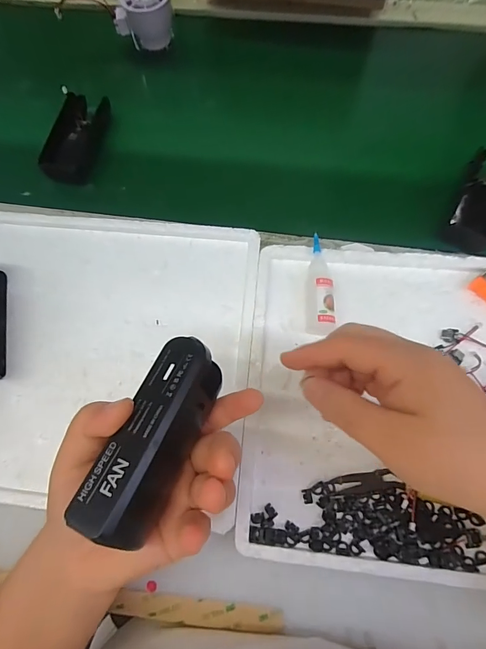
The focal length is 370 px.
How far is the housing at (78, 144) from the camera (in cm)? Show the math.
Endpoints: (104, 96), (68, 184)
Physical size ≈ 10.6 cm
Size in pixels = √((104 − 68)² + (184 − 96)²) = 95 px
Distance = focal length × physical size ÷ size in pixels = 370 × 10.6 ÷ 95 = 41.3 cm
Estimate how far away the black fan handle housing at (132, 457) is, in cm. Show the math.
Endpoints: (208, 349), (92, 542)
Physical size ≈ 11.8 cm
Size in pixels = √((208 − 92)² + (542 − 349)²) = 225 px
Distance = focal length × physical size ÷ size in pixels = 370 × 11.8 ÷ 225 = 19.4 cm
